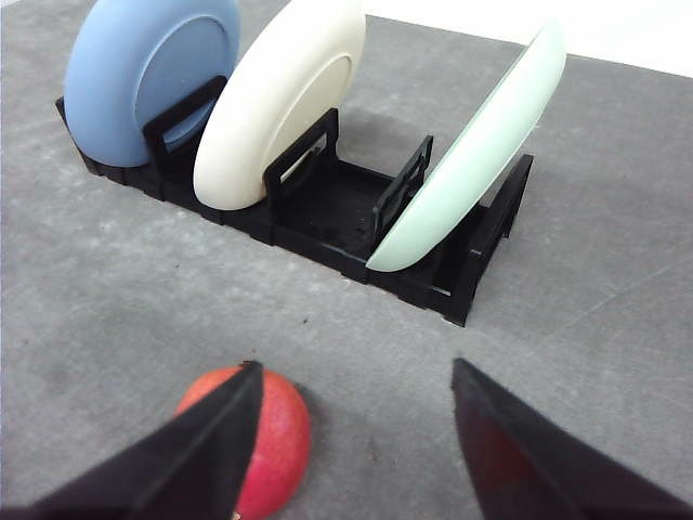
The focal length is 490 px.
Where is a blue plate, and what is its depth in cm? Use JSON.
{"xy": [143, 53], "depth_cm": 36.3}
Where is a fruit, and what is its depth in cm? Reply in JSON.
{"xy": [277, 465], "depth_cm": 24.1}
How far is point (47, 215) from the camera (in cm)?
44.7
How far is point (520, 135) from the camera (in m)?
0.259
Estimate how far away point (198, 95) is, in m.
0.448
